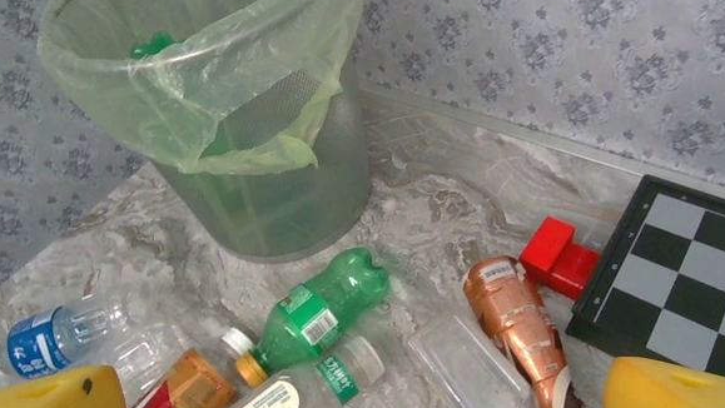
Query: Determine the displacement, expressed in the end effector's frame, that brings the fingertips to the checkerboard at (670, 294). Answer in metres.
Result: 0.260 to the right; 0.171 down; 0.262 forward
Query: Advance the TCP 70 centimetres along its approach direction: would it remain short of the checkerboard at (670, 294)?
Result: Nope.
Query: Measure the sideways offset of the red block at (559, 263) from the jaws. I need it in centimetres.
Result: 19.0 to the right
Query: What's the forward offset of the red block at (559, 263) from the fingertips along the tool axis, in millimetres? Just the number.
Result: 323
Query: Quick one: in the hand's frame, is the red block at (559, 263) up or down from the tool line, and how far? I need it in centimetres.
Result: 17.9 down
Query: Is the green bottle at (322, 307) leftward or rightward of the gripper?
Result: left
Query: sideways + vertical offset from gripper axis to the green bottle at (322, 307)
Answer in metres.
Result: 0.032 to the left; 0.202 down
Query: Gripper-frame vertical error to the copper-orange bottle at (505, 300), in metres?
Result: 0.177 down
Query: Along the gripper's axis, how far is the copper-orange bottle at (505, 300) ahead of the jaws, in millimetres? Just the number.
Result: 262
